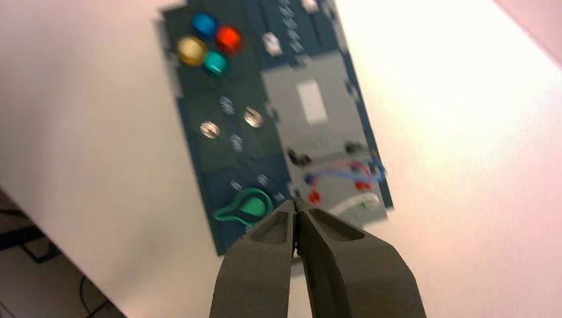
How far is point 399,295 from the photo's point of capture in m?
0.070

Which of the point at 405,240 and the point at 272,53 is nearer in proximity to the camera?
the point at 272,53

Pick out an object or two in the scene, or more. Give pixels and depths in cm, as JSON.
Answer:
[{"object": "green knob", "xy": [244, 206], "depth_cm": 31.4}]

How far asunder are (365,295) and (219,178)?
0.922ft

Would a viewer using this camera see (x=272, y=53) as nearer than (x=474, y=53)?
Yes

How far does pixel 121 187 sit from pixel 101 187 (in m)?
0.031

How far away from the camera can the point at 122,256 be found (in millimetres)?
423

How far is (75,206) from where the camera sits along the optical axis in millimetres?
425

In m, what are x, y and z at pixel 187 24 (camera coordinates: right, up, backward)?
(-0.107, 0.165, -0.339)

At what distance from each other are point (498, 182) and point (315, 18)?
36.1cm

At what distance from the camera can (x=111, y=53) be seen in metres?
0.427

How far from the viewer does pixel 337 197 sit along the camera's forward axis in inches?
13.11

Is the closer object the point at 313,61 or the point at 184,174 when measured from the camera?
the point at 313,61

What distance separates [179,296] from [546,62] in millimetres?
655

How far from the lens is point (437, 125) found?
42.1cm

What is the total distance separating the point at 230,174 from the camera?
33.5 cm

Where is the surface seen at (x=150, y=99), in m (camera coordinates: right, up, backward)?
(-0.191, 0.093, -0.426)

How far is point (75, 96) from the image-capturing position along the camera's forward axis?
0.427 metres
